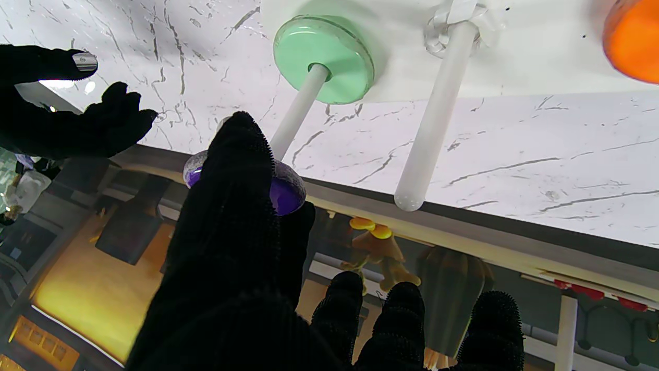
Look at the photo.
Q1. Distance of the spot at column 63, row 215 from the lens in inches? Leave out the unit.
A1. 35.2

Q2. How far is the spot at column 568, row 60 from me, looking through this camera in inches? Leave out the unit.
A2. 4.8

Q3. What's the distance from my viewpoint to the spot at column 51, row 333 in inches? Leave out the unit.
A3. 28.1

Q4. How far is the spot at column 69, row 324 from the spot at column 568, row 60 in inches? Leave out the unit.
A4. 42.4

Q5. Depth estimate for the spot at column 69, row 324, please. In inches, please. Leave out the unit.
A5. 28.1

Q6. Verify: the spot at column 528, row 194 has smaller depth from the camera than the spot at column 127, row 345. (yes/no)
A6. yes

